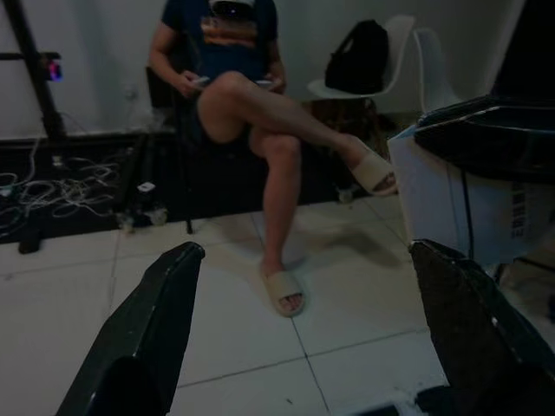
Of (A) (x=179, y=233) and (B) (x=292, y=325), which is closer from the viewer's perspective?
(B) (x=292, y=325)

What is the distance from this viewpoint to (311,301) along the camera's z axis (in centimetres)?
112.7

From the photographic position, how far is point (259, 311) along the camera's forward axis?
1.082 metres

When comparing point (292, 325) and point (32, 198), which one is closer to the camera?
point (292, 325)

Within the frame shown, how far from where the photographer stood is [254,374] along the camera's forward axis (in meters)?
0.918

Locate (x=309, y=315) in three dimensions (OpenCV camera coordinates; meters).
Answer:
(0.082, 0.335, 1.077)

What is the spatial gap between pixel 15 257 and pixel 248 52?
1.092 metres

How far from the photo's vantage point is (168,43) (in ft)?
4.209

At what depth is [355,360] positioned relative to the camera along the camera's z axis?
95.8cm

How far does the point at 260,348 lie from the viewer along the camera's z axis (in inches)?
38.51

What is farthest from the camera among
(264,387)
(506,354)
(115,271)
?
(115,271)

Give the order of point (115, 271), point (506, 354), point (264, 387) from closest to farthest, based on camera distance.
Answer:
point (506, 354), point (264, 387), point (115, 271)

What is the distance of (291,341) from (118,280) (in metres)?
0.610

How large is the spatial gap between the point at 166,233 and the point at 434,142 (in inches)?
53.25

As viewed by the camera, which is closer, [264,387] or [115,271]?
[264,387]

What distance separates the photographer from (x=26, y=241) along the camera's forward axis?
1.276 m

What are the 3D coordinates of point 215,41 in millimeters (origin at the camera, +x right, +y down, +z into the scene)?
(-230, -569, 1213)

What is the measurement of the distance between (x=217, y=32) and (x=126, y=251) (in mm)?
840

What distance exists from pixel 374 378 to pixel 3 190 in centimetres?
168.6

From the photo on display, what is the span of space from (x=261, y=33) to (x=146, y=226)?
85.6 centimetres

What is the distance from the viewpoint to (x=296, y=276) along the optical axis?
1220 millimetres

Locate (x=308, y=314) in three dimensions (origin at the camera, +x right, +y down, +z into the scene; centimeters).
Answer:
(8.0, 33.2, 108.3)

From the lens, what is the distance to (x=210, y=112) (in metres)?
1.050
